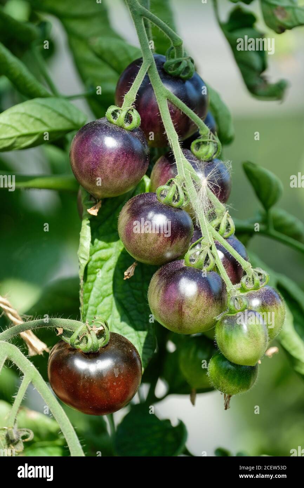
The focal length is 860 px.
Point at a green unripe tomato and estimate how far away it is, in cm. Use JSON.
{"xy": [242, 337], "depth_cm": 37.2}
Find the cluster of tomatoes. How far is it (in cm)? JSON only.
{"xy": [163, 245], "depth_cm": 39.2}
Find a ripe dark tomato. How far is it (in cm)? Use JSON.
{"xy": [96, 375], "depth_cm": 39.2}
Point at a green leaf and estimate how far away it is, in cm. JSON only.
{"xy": [110, 277], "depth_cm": 44.2}
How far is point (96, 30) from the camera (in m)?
0.578
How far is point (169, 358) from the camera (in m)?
0.570
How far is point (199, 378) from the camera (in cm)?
51.1
